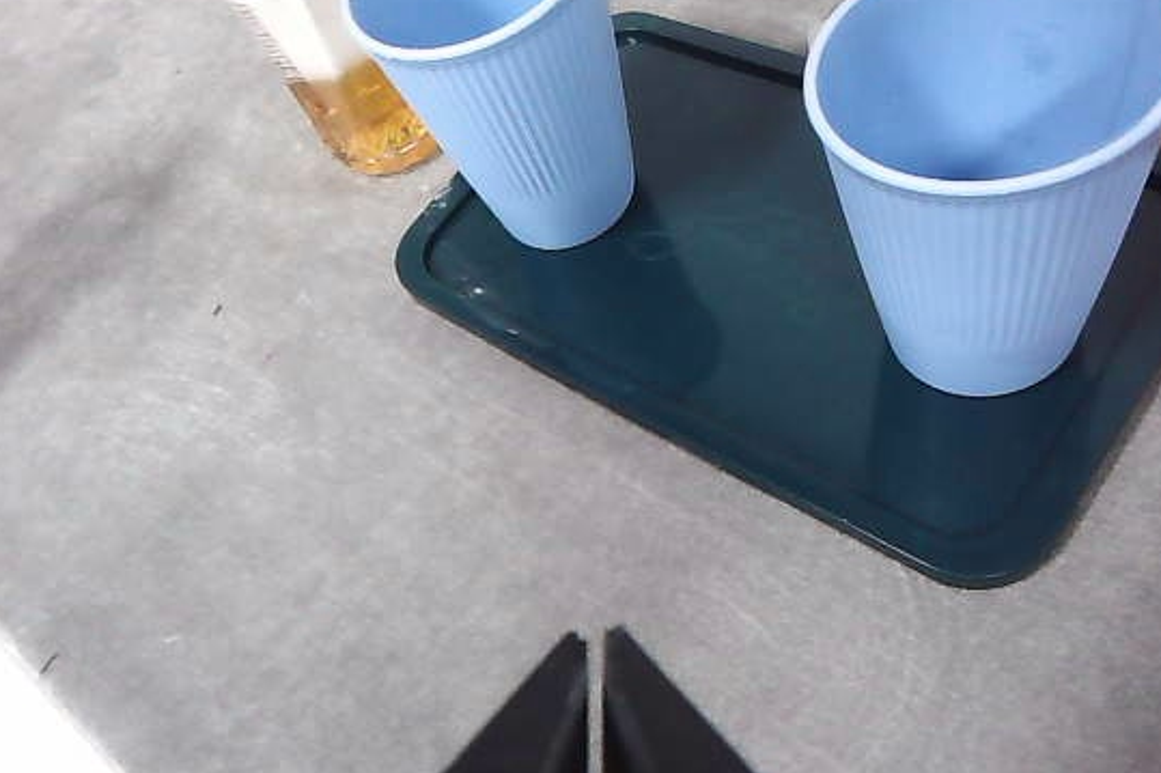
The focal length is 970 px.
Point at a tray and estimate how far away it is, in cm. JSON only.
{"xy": [714, 319], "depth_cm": 34.2}
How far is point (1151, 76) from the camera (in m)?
0.223
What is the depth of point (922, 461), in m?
0.294
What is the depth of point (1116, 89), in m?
0.241
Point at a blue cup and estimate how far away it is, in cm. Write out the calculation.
Position in the image: (479, 11)
Endpoints: (404, 94), (617, 60)
Span in pixels = √((617 - 404)² + (94 - 60)²) = 216 px
Physical span ≈ 7.1 cm
Depth = focal length × physical span / span in pixels = 970 × 7.1 / 216 = 31.9 cm
